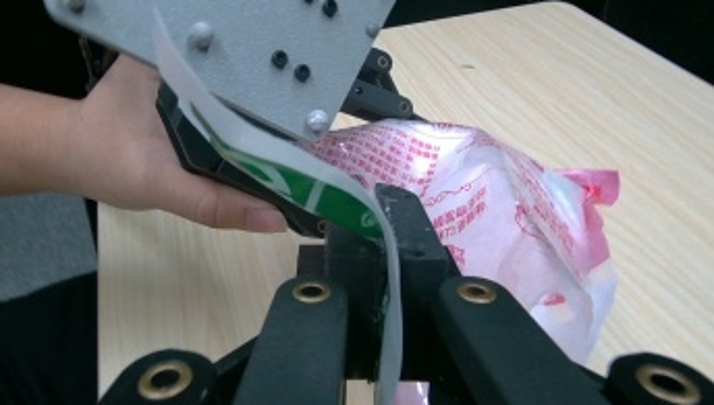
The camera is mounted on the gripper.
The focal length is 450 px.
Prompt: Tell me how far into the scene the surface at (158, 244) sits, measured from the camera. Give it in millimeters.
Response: approx. 318 millimeters

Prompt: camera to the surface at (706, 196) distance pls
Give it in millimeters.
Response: approx. 372 millimeters

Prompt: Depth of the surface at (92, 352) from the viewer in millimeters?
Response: approx. 356 millimeters

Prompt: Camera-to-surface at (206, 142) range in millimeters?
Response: approx. 161 millimeters

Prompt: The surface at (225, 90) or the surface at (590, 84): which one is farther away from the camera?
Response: the surface at (590, 84)

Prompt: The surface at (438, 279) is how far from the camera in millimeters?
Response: approx. 78 millimeters

